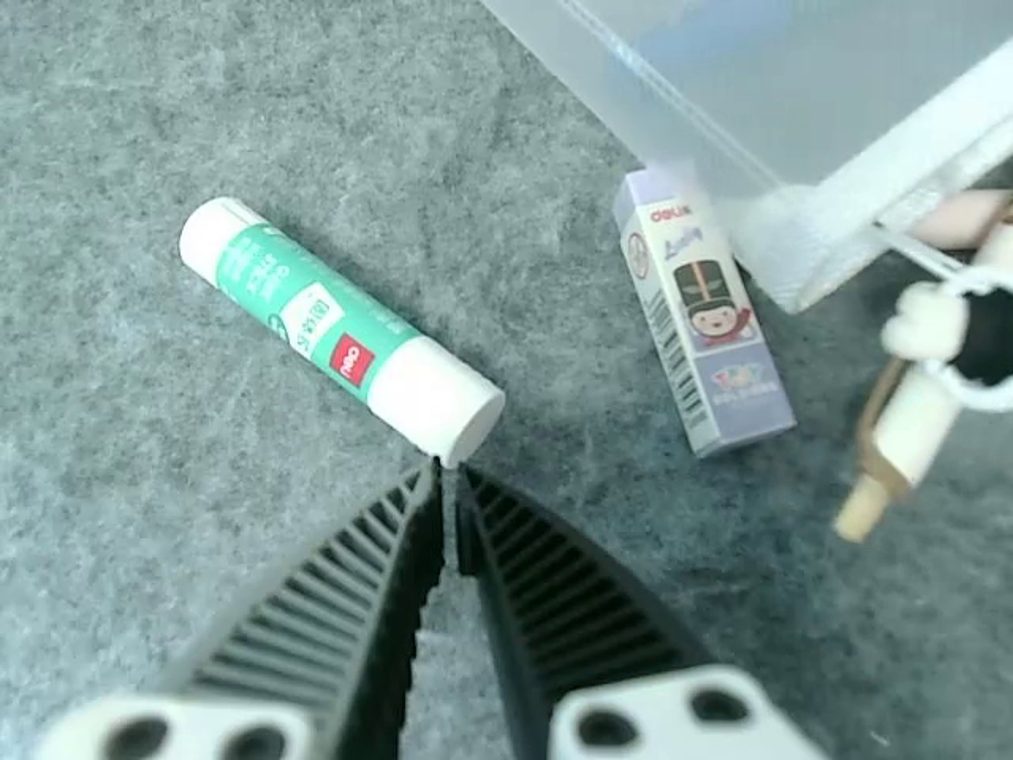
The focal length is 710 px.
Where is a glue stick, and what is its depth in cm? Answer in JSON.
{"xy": [413, 383], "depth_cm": 15.7}
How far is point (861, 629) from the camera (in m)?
0.157
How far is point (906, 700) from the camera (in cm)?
15.3
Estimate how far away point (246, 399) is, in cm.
17.2
